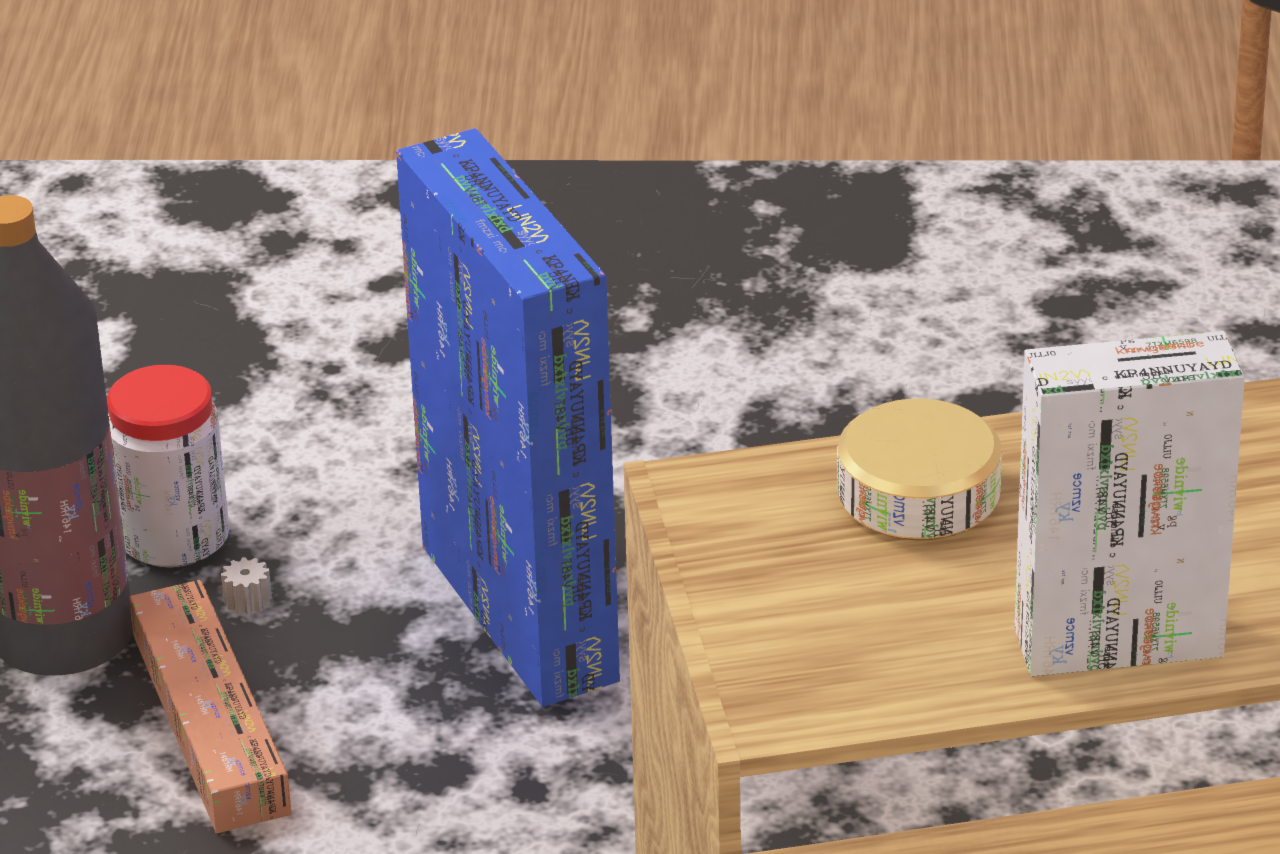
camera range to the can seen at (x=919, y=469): 2.17 m
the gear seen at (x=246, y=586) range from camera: 2.61 m
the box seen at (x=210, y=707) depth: 2.50 m
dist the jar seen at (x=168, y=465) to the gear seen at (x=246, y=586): 0.09 m
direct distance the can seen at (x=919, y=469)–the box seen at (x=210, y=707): 0.54 m
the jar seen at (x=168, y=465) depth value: 2.61 m
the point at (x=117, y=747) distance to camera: 2.52 m
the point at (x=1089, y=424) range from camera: 2.00 m
